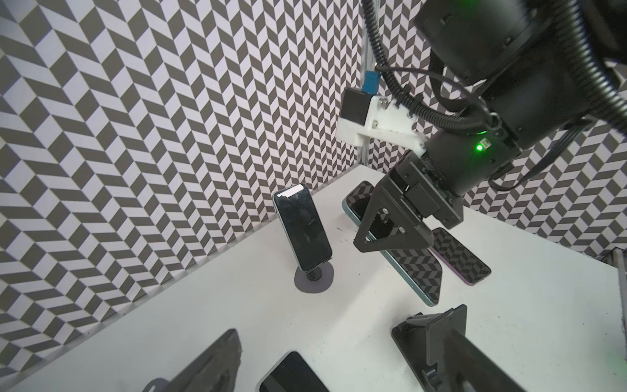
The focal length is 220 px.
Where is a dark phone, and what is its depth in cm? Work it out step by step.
Pixel: (302, 230)
Opposite edges: (288, 238), (322, 225)
Apparent size = sqrt((322 - 288)^2 + (238 - 225)^2) = 36 px
Actual size: about 7.0 cm
Depth = focal length * actual size / apparent size = 220 * 7.0 / 36 = 42.8 cm
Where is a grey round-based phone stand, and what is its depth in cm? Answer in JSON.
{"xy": [313, 280], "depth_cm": 45.9}
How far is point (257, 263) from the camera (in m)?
0.496
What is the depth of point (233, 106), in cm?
45.4
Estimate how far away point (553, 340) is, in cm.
37.0
